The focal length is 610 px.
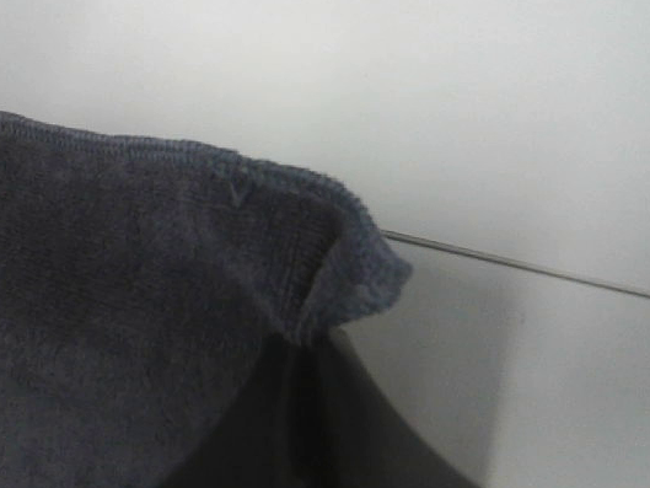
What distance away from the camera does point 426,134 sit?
26.0 centimetres

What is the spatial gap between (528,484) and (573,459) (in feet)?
0.056

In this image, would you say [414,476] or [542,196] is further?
[542,196]

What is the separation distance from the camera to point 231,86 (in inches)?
11.18

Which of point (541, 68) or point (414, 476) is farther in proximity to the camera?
point (541, 68)

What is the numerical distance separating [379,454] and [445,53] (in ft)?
0.735

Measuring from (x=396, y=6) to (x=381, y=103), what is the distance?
1.88 inches

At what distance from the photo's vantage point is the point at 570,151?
9.69 inches

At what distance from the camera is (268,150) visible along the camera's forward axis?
0.887ft

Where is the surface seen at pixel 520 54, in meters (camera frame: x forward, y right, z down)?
(0.262, 0.082, -0.080)

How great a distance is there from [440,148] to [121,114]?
15.2cm

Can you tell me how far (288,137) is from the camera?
0.270 metres

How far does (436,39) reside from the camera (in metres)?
0.270

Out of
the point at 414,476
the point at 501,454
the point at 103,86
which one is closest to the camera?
the point at 414,476

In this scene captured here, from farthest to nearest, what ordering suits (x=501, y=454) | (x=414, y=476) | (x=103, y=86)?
1. (x=103, y=86)
2. (x=501, y=454)
3. (x=414, y=476)

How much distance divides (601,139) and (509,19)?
0.066 m

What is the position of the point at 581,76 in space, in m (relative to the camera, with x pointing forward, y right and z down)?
(0.254, 0.104, -0.068)

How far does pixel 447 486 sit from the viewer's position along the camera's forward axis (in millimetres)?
71

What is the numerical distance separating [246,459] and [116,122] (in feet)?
0.812

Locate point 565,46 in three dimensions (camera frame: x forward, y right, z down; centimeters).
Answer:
(25.8, 10.0, -8.2)

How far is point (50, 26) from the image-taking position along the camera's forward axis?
31.7 cm

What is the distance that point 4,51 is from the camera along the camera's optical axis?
0.317m

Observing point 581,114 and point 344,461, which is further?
point 581,114
